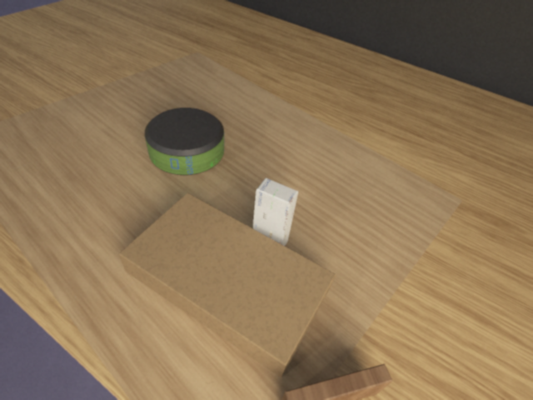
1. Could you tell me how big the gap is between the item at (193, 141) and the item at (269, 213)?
4 inches
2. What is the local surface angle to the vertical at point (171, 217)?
90 deg
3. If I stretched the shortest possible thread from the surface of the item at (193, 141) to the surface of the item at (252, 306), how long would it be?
2 inches
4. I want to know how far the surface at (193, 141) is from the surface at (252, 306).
7 inches
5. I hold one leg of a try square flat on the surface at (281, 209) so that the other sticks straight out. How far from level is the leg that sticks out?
0 deg
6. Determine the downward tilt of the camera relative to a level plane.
47 deg
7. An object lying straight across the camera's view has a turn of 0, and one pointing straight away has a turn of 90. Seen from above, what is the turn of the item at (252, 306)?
32 deg
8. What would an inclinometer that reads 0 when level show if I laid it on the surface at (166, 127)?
0 deg
